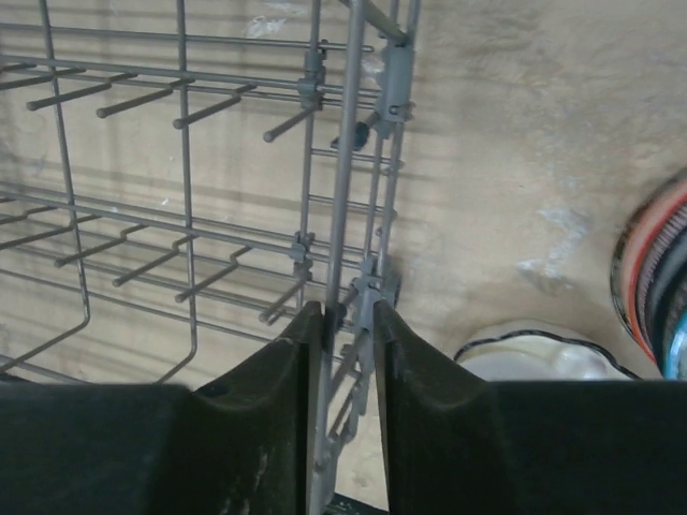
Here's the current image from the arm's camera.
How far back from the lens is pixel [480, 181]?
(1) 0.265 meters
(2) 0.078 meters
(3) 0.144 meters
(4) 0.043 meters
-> 1
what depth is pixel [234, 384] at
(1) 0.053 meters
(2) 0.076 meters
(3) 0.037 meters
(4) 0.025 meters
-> 2
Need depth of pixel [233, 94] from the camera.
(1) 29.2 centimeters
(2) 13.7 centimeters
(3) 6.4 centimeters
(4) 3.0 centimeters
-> 1
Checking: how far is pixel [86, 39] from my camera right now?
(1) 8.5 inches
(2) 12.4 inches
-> 2
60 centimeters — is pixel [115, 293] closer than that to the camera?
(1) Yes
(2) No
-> 1
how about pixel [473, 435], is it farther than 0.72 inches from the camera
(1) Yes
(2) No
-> 1
